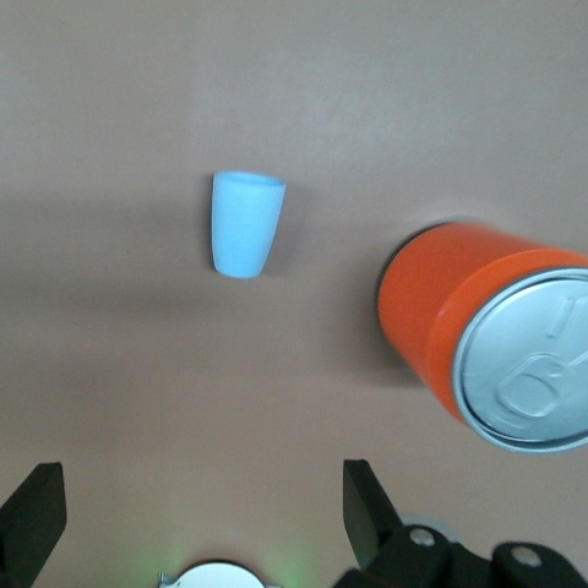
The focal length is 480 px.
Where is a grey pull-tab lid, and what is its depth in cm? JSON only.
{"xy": [539, 368], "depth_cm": 38.1}
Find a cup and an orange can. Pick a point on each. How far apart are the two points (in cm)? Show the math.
Cup: at (245, 199), depth ~ 48.2 cm
Orange can: at (506, 321), depth ~ 37.1 cm
Difference across the image ~ 23.5 cm
Depth difference = 48.2 - 37.1 = 11.1 cm
Total distance = sqrt(difference across the image**2 + depth difference**2) = sqrt(23.5**2 + 11.1**2) = 26.0 cm
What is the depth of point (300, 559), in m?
0.700
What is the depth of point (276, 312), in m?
0.590
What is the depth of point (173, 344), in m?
0.606
